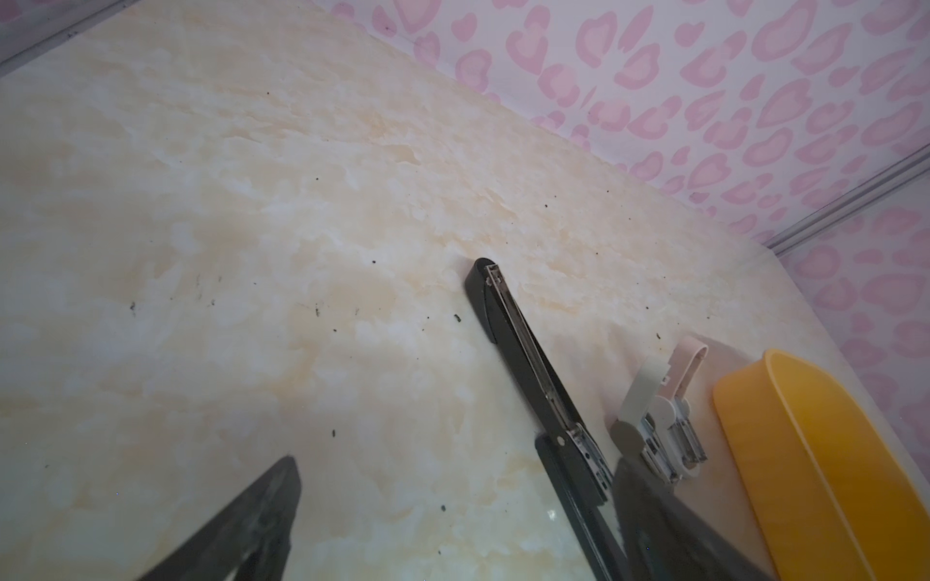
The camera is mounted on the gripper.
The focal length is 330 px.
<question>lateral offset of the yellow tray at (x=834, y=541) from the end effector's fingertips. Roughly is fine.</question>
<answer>29cm right, more or less.</answer>
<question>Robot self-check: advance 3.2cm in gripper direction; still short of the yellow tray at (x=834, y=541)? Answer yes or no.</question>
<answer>Yes.</answer>
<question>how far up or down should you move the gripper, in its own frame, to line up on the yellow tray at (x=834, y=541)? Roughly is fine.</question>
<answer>Move the gripper 18cm down.</answer>
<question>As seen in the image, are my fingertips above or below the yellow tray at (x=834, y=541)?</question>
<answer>In the image, the fingertips are above the yellow tray at (x=834, y=541).</answer>
